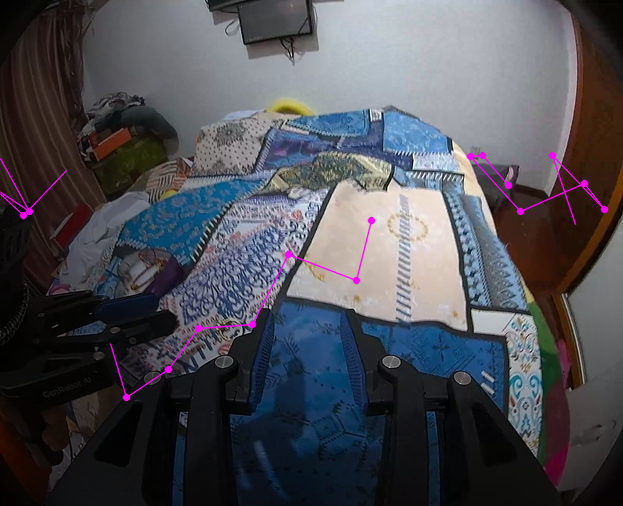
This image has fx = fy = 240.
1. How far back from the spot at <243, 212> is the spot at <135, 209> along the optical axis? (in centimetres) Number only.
45.0
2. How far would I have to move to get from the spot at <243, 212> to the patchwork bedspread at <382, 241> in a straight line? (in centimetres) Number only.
21.0
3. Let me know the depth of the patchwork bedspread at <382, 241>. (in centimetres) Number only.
26.2
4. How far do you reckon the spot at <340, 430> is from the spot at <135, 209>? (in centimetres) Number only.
104.6
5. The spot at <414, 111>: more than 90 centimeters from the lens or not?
Yes
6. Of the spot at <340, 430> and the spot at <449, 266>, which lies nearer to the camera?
spot at <340, 430>
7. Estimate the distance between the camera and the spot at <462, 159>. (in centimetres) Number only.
51.1
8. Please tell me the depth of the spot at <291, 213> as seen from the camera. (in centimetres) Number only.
27.6
